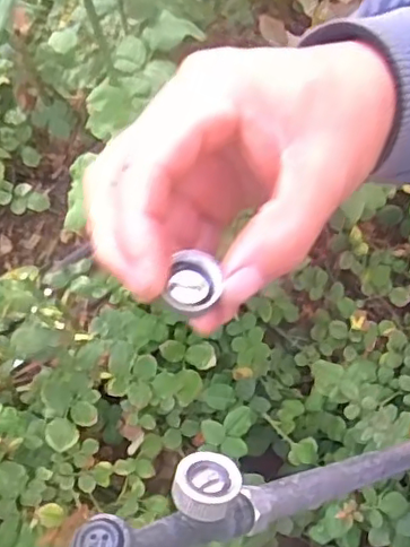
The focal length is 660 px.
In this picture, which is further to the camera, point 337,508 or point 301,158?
point 337,508

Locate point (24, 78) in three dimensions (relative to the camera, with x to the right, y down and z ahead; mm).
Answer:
(-274, -291, 1110)

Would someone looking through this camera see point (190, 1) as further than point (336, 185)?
Yes

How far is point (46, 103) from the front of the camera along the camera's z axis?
116.7cm

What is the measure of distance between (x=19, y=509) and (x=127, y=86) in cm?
62.7

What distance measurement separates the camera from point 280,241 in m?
0.235

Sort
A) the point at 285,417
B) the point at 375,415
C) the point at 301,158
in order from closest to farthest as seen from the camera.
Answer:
the point at 301,158, the point at 375,415, the point at 285,417

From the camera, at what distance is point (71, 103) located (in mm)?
1169

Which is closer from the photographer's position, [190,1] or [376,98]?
[376,98]

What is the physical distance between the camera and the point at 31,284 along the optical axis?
847mm

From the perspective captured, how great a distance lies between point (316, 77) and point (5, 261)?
3.432ft

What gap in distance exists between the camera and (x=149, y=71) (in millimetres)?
641

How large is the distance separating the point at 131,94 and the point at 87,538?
1.524 ft

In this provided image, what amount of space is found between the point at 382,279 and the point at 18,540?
2.267 feet

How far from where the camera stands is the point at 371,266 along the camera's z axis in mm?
1075

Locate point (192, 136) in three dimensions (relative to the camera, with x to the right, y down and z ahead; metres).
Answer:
(-0.003, -0.043, 0.224)

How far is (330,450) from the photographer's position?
1.079 meters

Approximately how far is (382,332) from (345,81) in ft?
2.952

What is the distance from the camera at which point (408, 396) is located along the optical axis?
996 millimetres

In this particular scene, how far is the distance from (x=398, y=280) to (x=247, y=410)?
0.336 metres

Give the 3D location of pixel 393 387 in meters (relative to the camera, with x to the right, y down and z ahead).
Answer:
(0.308, 0.184, 1.038)

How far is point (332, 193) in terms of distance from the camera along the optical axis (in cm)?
24.3

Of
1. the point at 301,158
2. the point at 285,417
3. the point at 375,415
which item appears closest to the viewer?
the point at 301,158
